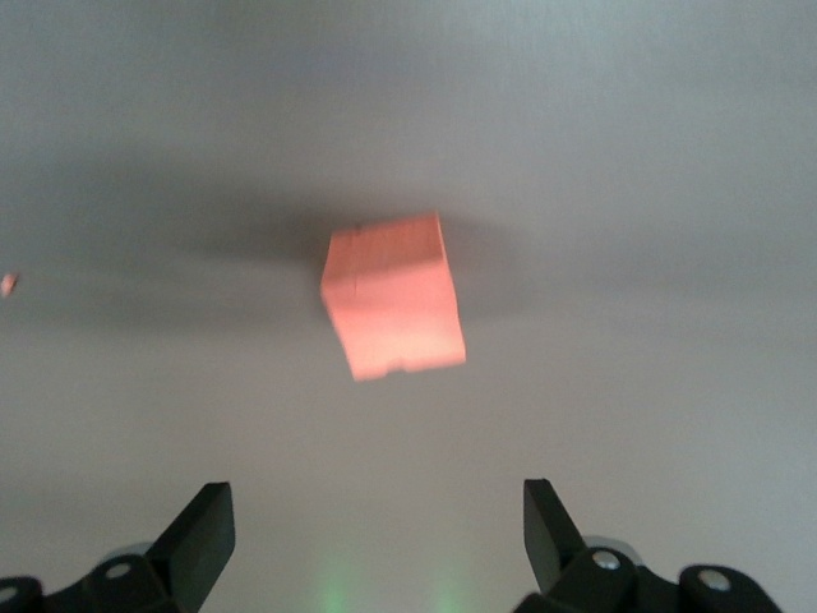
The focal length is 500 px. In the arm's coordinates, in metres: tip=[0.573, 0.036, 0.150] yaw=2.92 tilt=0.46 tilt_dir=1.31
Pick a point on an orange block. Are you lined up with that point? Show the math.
Orange block: pixel (387, 286)
Where the gripper would land: (390, 318)
Error right in the image ≈ 0.000 m
Error up in the image ≈ 0.018 m
Image right, in the arm's axes = (cos(yaw), sin(yaw)) = (cos(2.92), sin(2.92)) = (-0.976, 0.220)
Image up, in the arm's axes = (-sin(yaw), cos(yaw)) = (-0.220, -0.976)
Move = error right * image right + error up * image up = 0.000 * (-0.976, 0.220) + 0.018 * (-0.220, -0.976) = (-0.004, -0.018) m
New position = tip + move = (0.573, 0.036) + (-0.004, -0.018) = (0.569, 0.018) m
Distance to move = sqrt((-0.004)^2 + (-0.018)^2) = 0.018 m
Lined up (within 0.02 m)? 0.018 < 0.02, so yes
